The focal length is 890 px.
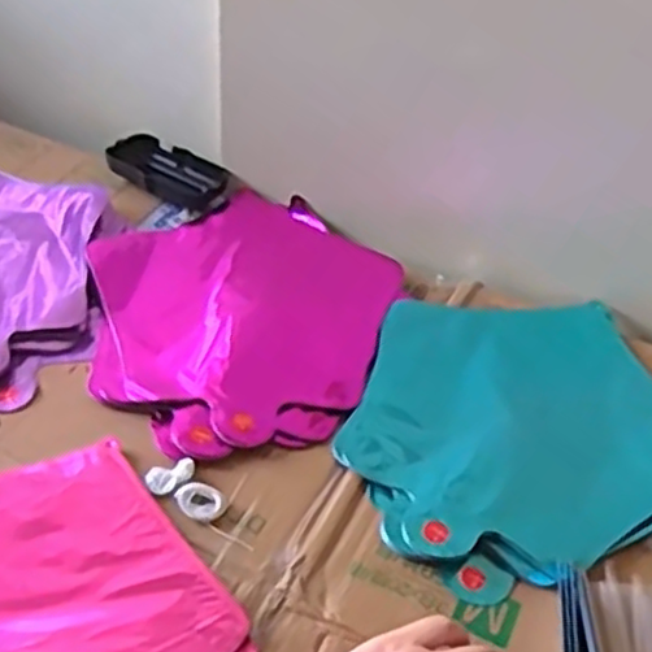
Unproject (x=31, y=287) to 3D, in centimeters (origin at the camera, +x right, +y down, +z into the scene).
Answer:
(-22.8, -3.0, 67.3)

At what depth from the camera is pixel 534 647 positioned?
501mm

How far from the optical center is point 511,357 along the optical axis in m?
0.663

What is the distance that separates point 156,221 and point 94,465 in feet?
0.897

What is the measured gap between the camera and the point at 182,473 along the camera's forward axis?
560 mm

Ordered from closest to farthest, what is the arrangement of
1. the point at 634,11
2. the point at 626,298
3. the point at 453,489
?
the point at 453,489 < the point at 634,11 < the point at 626,298

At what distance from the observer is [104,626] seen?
0.475 m

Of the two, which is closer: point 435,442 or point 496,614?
point 496,614

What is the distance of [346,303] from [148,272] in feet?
0.513

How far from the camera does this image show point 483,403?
2.050 ft

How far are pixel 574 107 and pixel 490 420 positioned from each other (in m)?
0.242

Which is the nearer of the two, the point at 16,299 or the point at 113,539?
the point at 113,539

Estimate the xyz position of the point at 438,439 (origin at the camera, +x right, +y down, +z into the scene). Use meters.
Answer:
(0.073, 0.077, 0.598)

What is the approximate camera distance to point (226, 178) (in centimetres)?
79.6

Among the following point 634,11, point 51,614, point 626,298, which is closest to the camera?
point 51,614

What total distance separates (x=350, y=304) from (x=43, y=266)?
0.243 meters

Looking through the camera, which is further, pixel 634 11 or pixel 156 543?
pixel 634 11

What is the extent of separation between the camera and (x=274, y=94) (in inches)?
29.44

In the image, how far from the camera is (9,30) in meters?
1.147

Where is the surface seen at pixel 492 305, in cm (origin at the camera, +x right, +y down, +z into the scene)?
(13.3, -1.4, 74.6)

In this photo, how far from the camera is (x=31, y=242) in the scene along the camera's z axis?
2.351 feet

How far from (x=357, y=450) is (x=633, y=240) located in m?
0.275

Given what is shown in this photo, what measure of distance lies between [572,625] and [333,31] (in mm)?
462
